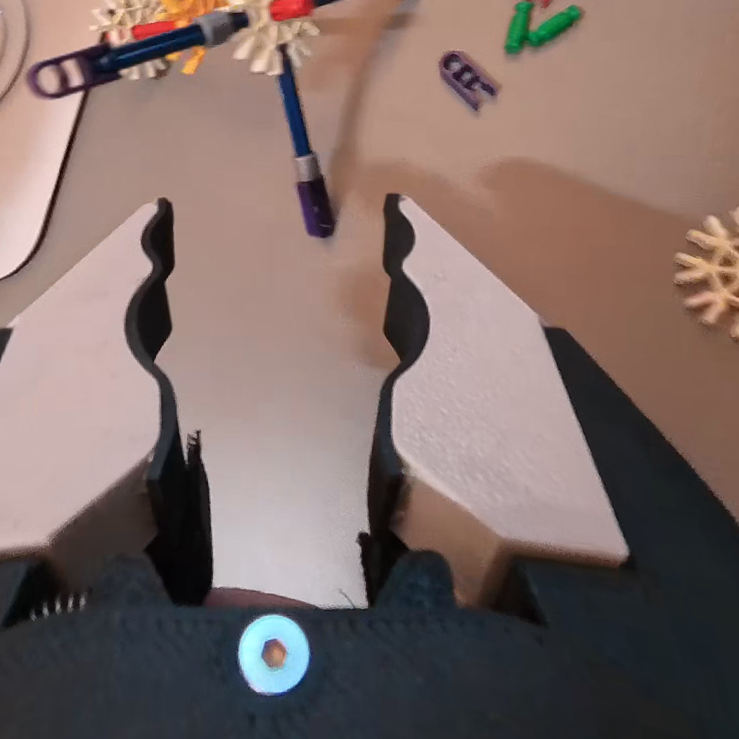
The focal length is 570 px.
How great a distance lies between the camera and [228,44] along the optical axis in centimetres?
22.0

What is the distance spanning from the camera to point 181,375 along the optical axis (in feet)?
0.729

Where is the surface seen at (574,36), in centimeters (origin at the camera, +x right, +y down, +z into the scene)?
(7.1, -11.8, 19.3)

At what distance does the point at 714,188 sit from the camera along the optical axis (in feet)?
0.610

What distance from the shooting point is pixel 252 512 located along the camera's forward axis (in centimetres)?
21.5

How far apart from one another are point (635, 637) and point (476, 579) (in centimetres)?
1.6

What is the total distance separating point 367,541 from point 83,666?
0.159 meters

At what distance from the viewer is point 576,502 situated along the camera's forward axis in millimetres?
75

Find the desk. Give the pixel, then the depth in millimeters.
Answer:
(627, 142), 190 millimeters

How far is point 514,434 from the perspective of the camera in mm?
81

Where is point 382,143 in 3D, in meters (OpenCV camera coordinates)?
(0.004, -0.087, 0.207)

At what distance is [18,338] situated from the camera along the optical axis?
82 mm

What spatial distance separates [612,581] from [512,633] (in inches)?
0.62

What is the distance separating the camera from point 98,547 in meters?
0.067
